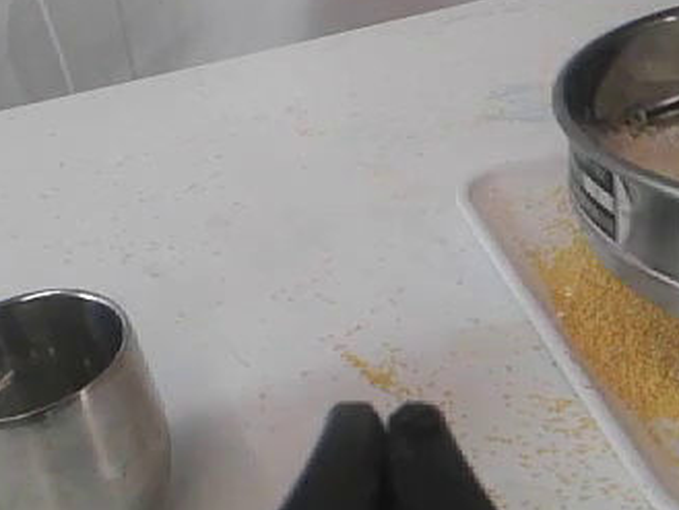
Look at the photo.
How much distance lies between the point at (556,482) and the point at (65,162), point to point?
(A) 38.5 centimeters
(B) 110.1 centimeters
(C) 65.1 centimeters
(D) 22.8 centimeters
(A)

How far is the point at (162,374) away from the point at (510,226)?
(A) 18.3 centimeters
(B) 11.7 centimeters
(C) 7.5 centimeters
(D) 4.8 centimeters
(A)

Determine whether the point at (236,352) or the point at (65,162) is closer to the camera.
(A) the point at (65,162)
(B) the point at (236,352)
(B)

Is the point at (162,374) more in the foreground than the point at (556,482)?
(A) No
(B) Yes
(A)

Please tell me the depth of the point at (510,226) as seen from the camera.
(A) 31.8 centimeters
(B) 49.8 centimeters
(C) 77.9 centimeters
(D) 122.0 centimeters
(B)

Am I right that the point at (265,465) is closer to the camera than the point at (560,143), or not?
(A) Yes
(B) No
(A)

